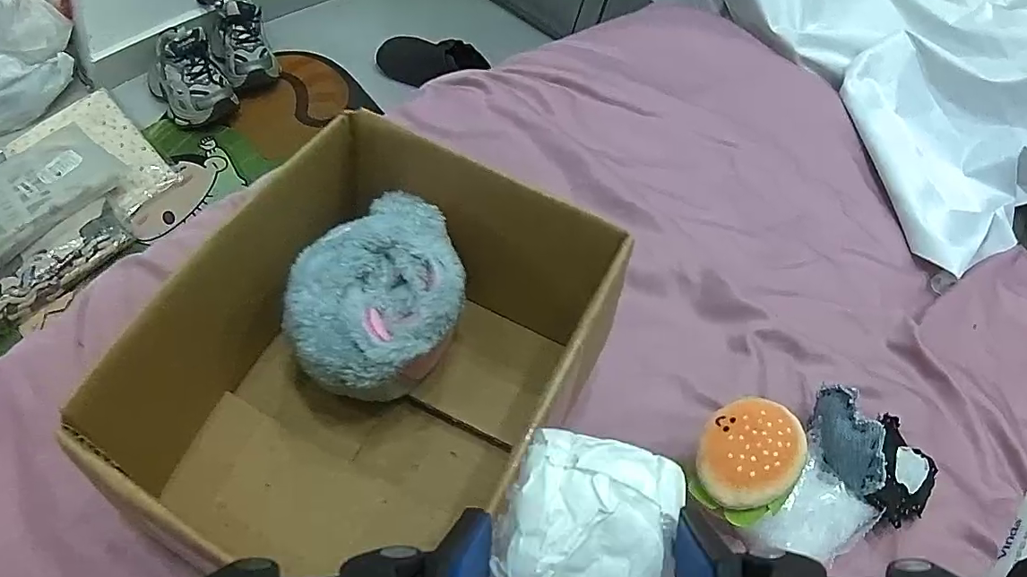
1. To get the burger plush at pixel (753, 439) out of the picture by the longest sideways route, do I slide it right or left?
left
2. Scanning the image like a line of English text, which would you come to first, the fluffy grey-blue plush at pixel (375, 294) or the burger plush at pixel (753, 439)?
the fluffy grey-blue plush
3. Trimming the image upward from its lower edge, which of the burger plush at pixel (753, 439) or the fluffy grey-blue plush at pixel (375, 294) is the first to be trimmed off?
the burger plush
